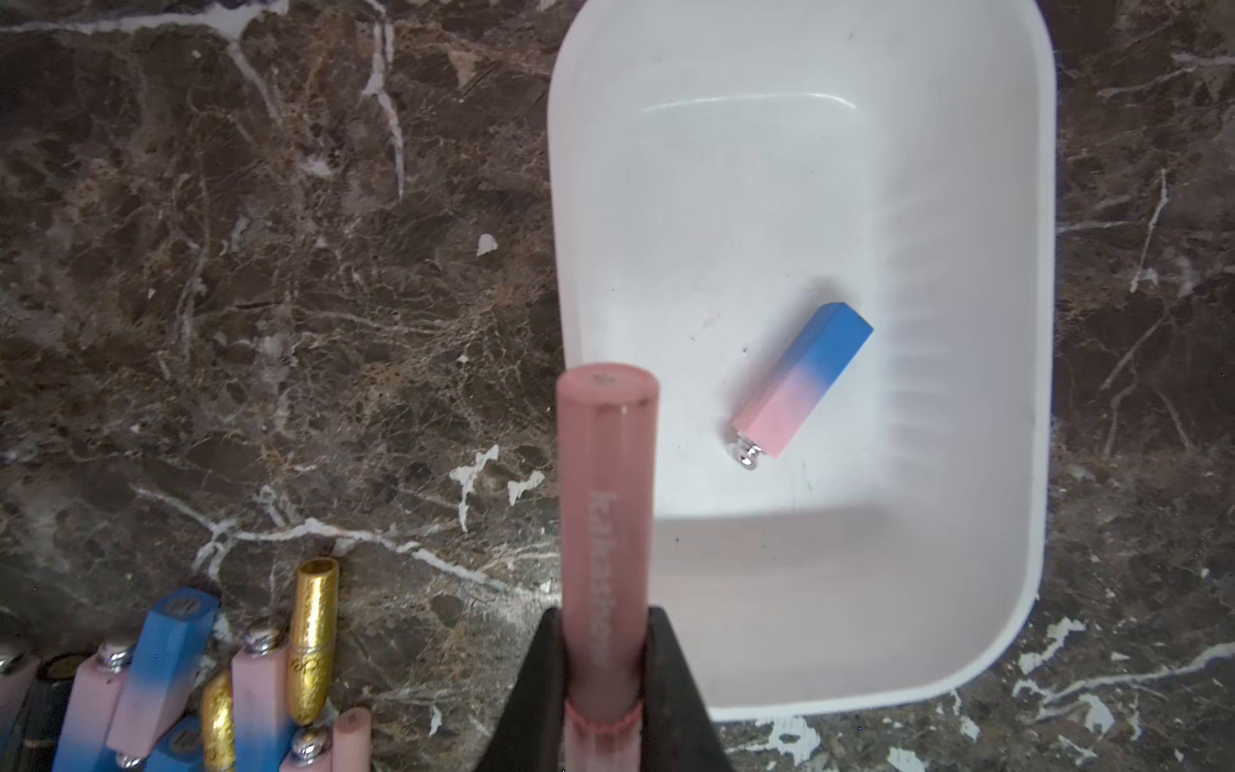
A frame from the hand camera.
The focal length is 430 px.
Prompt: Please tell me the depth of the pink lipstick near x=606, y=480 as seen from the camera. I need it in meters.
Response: About 0.065 meters

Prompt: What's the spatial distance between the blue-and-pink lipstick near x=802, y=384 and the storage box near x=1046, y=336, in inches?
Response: About 3.1 inches

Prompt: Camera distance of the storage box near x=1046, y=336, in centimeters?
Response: About 14.7 centimeters

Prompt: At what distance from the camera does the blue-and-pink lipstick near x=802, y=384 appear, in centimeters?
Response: About 19.0 centimeters

